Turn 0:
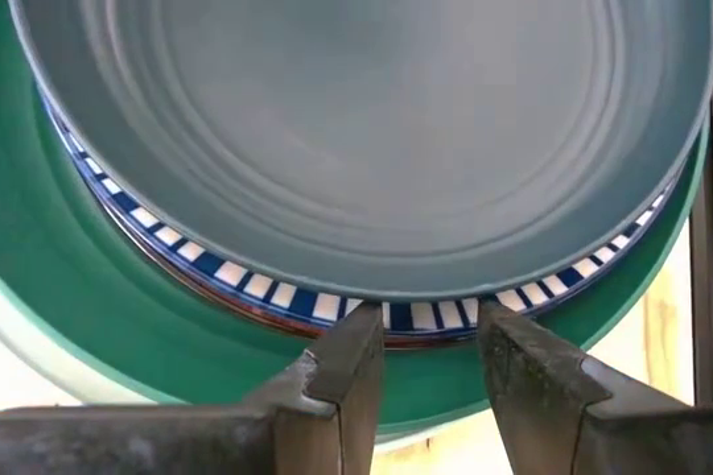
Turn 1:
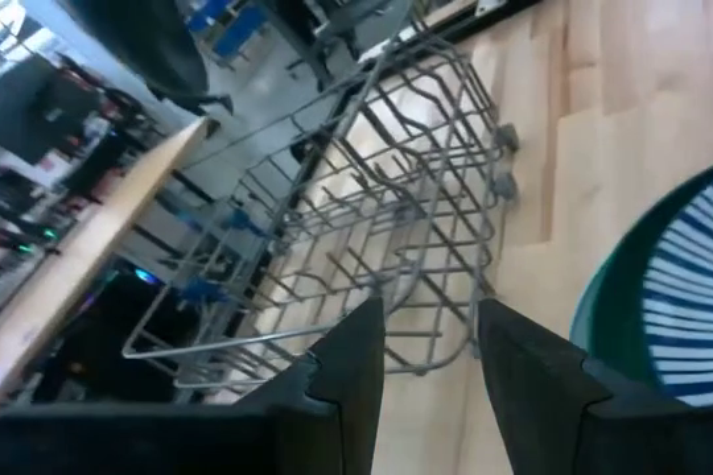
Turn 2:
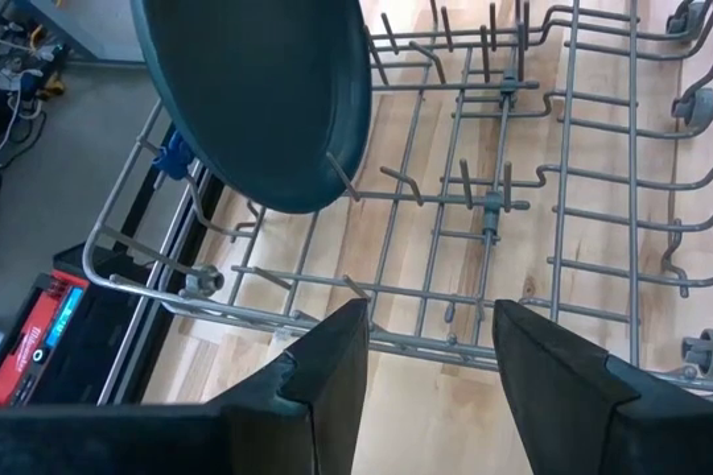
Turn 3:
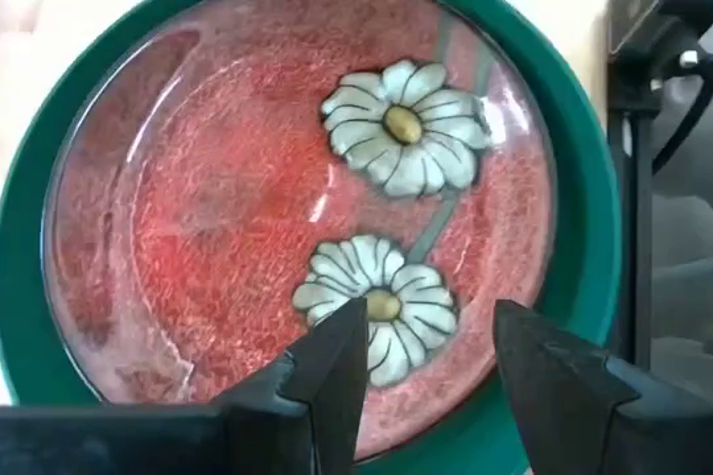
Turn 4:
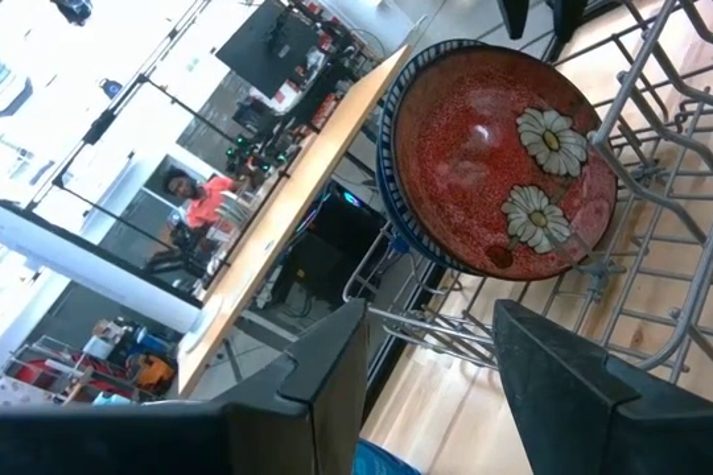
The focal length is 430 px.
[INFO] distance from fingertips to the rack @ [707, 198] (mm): 321
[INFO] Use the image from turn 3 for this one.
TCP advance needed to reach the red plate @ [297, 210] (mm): 95
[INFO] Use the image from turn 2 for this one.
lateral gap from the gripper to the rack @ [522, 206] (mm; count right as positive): 79
